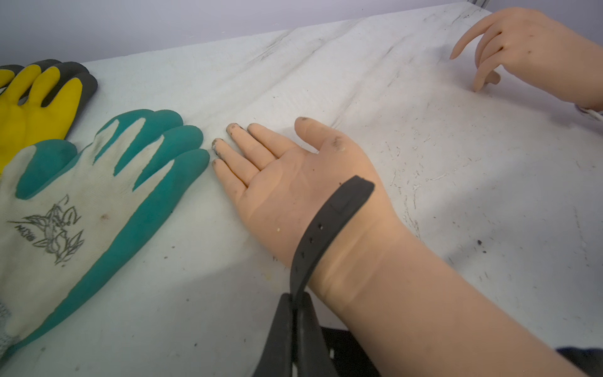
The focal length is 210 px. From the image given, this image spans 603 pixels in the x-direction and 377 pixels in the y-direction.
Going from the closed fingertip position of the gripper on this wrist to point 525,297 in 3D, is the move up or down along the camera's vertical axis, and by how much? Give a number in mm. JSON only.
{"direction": "down", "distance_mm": 19}

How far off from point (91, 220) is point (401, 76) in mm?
349

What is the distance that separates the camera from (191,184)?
178mm

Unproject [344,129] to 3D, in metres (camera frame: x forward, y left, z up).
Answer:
(0.222, -0.050, 0.055)

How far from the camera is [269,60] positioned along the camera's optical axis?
0.953 ft

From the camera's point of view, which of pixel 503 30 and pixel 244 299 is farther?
pixel 503 30

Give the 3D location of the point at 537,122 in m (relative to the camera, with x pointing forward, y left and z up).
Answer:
(0.242, -0.276, 0.068)

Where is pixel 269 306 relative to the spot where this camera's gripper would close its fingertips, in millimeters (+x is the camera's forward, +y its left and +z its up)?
(36, 17, -20)

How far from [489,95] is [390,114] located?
144 millimetres

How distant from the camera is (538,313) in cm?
13.5

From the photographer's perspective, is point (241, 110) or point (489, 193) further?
point (241, 110)

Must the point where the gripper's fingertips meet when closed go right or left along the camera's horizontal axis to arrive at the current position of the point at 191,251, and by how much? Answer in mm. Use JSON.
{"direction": "left", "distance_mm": 74}

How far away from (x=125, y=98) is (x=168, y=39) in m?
0.137

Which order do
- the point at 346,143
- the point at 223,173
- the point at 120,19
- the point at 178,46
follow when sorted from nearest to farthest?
the point at 346,143, the point at 223,173, the point at 120,19, the point at 178,46

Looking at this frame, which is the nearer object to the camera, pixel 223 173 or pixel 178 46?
pixel 223 173

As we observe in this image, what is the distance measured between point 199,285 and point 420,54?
39.6cm

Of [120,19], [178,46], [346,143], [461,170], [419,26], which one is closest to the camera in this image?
[346,143]

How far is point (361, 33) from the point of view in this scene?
349 millimetres

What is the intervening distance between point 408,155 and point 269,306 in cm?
17.5

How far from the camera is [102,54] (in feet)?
0.962

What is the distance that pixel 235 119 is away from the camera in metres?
0.223

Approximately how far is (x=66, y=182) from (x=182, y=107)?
119 millimetres

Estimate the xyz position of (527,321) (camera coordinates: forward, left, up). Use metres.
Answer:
(0.132, -0.145, -0.080)

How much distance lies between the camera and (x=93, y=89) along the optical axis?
0.758ft

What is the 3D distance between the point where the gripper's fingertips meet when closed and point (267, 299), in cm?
4.5

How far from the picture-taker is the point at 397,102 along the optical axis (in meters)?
0.252

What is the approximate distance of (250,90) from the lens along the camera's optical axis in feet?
0.829
